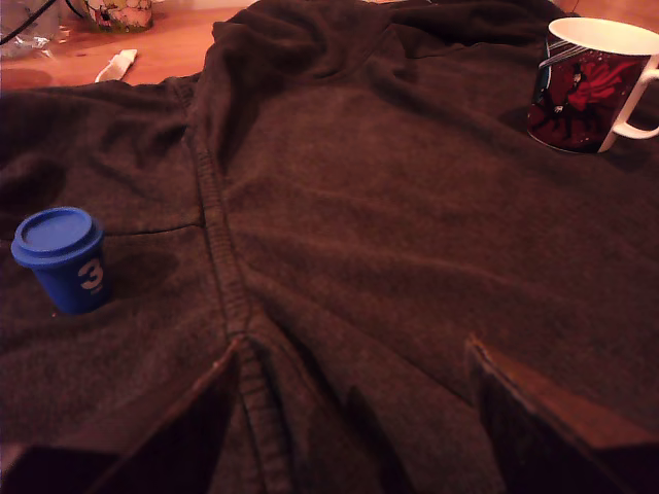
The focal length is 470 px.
The longest side of the blue capsule near (62, 257) is approximately 4.8 centimeters.
A straight line from the blue capsule near (62, 257) to the table near (165, 54) would be 35.6 centimeters long.
